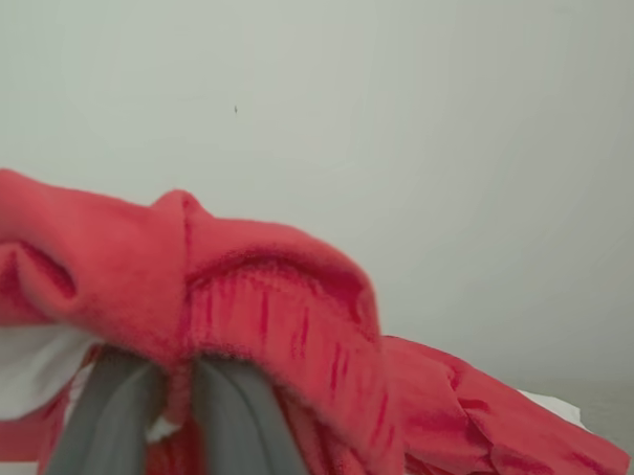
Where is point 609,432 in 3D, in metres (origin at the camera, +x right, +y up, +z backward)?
(0.230, -0.158, -0.471)

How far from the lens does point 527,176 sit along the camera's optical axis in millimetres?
774

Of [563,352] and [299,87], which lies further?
[563,352]

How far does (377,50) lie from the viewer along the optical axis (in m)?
0.692

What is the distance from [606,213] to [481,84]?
25.9 cm

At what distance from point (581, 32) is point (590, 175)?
0.186 m

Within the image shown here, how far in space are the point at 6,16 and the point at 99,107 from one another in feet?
0.544

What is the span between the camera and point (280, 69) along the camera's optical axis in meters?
0.677

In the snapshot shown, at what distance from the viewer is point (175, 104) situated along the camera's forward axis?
666 mm

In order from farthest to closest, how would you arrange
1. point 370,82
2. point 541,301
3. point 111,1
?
1. point 541,301
2. point 370,82
3. point 111,1

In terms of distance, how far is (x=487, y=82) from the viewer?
0.727 m

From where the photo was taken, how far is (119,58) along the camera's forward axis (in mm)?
636

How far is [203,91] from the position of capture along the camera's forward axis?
0.668 meters

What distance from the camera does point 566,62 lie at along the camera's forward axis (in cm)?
73.6

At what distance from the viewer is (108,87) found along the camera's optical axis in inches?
25.32

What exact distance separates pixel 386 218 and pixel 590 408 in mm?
341

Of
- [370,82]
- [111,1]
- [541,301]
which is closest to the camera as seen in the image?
[111,1]

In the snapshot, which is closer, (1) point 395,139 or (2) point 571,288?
(1) point 395,139

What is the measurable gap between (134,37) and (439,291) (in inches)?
21.91

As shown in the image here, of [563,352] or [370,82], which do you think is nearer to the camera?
[370,82]

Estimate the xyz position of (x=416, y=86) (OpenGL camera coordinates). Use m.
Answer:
(0.123, 0.196, -0.713)

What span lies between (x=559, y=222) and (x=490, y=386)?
0.482m

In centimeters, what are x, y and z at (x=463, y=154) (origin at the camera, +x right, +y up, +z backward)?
(18.8, 11.1, -75.1)
